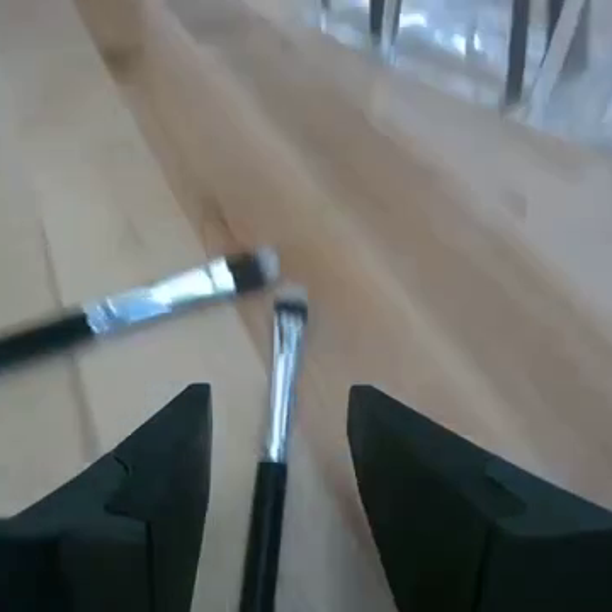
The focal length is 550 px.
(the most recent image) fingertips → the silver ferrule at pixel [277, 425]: 0.9in
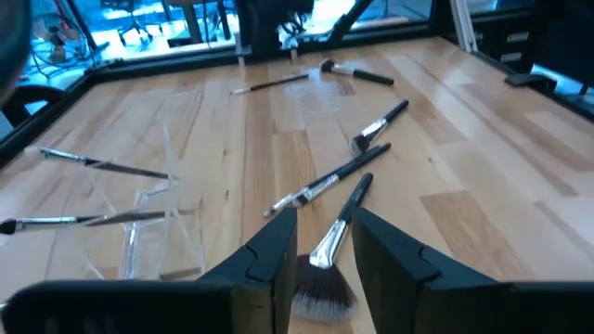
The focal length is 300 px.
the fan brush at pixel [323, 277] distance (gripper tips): 5.1in
